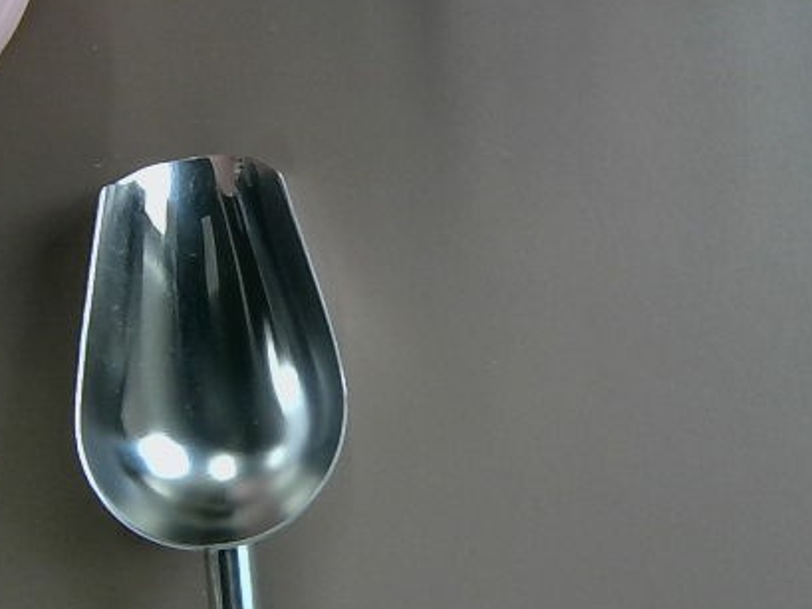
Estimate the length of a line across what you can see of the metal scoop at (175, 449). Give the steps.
Actual span ≈ 9.2 cm
Edges: (78, 449), (338, 449)
Apparent span = 338 − 78 = 260 px
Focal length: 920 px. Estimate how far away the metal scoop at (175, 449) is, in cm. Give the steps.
Depth = focal length × actual span / apparent span = 920 × 9.2 / 260 = 32.6 cm
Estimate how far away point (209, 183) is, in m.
0.35
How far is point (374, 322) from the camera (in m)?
0.37
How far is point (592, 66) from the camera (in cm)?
36.9
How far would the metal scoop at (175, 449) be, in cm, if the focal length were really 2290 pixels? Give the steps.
Depth = focal length × actual span / apparent span = 2290 × 9.2 / 260 = 81.0 cm
